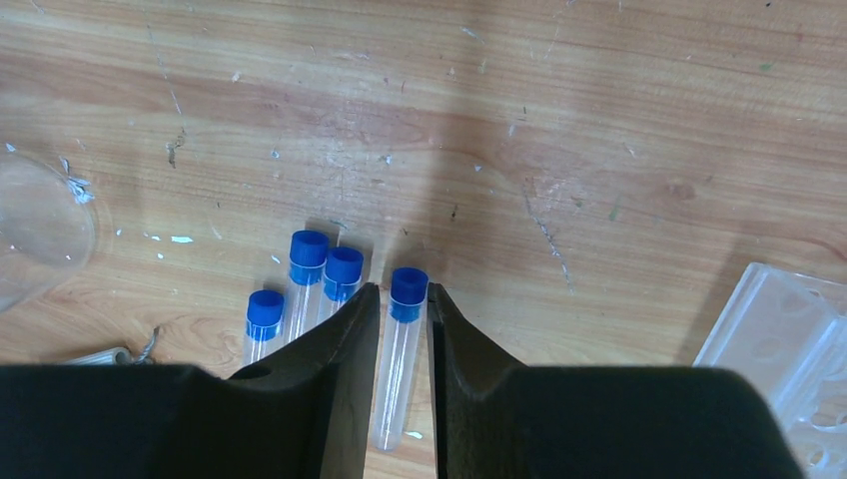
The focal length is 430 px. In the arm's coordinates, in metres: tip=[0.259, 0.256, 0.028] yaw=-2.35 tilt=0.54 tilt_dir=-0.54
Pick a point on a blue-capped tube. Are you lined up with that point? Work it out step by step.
Blue-capped tube: pixel (410, 279)
Where the gripper would land: (402, 292)
Error right in the picture ≈ 0.002 m
Error up in the picture ≈ 0.004 m
Picture right, in the arm's axes = (cos(yaw), sin(yaw)) = (cos(-2.35), sin(-2.35)) = (-0.703, -0.711)
Picture up, in the arm's axes = (-sin(yaw), cos(yaw)) = (0.711, -0.703)
Move = error right × picture right + error up × picture up = 0.002 × (-0.703, -0.711) + 0.004 × (0.711, -0.703) = (0.001, -0.004) m
Target = tip + move = (0.259, 0.256) + (0.001, -0.004) = (0.260, 0.252) m
Length of the move = √(0.001² + (-0.004)²) = 0.004 m
Lined up (within 0.02 m)? 0.004 < 0.02, so yes
